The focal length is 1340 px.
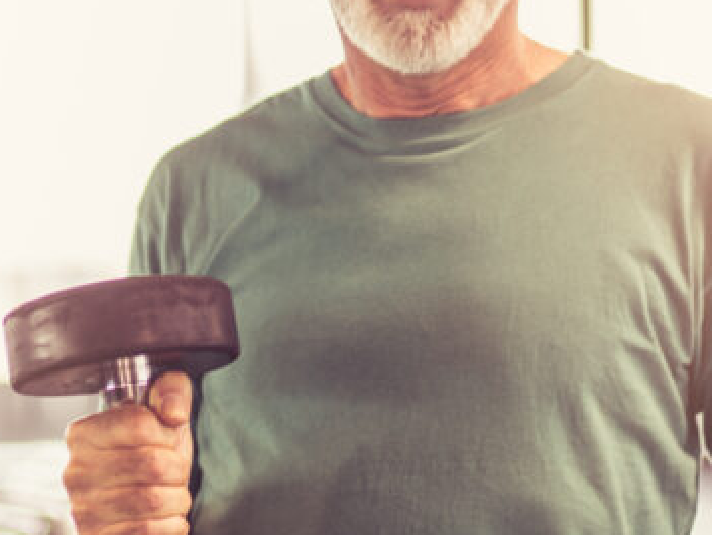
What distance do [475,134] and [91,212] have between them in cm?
333

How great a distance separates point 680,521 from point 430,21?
469 mm

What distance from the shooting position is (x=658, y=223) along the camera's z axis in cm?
112

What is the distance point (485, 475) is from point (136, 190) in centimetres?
334

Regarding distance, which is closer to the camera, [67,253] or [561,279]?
[561,279]

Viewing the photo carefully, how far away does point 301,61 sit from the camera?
3277mm

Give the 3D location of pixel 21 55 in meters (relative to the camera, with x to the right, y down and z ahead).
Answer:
(-1.10, -0.69, 4.34)

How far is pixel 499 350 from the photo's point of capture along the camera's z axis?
1083 millimetres

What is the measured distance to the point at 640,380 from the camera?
110 centimetres

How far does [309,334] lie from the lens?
1.11 metres

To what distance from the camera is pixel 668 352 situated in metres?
1.12

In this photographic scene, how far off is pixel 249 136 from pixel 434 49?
0.20m

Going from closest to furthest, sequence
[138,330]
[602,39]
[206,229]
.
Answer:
[138,330] → [206,229] → [602,39]

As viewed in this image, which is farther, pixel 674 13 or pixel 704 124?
pixel 674 13

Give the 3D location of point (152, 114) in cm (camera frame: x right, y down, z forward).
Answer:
(-65, -49, 425)

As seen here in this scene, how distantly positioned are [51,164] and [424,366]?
3.46 meters

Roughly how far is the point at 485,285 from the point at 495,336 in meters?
0.04

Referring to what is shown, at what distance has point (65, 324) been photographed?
3.43 feet

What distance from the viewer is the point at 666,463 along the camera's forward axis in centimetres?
112

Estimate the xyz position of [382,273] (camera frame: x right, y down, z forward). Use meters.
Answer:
(0.02, 0.00, 1.11)

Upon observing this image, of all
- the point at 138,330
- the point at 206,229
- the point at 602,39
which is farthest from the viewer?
the point at 602,39

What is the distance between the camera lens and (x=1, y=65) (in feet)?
14.2
